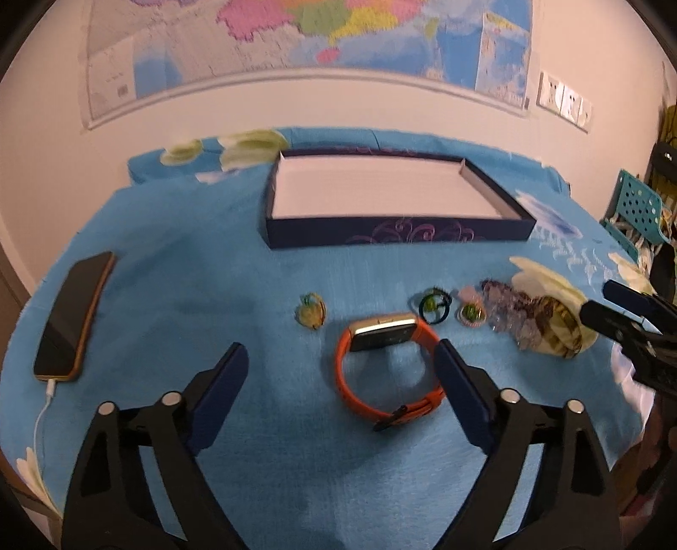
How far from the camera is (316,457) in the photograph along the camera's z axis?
10.6 cm

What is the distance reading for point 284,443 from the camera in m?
0.110

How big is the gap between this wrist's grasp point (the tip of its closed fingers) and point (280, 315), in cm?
5.6

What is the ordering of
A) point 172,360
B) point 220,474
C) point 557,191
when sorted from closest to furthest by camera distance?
point 220,474 < point 172,360 < point 557,191

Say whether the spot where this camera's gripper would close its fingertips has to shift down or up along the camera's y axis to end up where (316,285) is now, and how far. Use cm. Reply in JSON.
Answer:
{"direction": "up", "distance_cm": 2.6}

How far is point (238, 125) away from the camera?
371 mm

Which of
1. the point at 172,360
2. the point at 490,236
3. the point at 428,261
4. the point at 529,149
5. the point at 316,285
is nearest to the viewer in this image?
the point at 172,360

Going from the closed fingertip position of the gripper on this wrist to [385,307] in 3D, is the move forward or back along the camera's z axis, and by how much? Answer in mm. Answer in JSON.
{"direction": "forward", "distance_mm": 50}

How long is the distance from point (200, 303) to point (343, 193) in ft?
0.665

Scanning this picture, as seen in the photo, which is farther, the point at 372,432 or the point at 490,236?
the point at 490,236

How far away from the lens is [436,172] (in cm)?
36.8

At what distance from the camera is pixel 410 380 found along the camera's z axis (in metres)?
0.140

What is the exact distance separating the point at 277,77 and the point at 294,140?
118 mm

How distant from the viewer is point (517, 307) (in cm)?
17.9

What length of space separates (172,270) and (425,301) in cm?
20.7

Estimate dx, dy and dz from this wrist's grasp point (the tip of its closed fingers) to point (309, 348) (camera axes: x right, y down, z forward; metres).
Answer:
(-0.018, 0.011, 0.023)

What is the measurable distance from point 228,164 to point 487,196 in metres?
0.417

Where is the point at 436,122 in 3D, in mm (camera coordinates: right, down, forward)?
(180, -280, 403)

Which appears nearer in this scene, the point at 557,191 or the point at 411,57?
the point at 411,57

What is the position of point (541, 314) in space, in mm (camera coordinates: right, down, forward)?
(169, 35, 168)

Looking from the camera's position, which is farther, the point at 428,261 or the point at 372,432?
the point at 428,261

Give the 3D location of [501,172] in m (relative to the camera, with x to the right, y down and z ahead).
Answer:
(0.332, -0.206, 0.433)

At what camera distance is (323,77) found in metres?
0.336

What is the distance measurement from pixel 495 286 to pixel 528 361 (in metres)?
0.072

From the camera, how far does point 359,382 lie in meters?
0.139

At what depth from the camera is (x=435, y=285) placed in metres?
0.199

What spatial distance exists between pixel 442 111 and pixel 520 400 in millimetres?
488
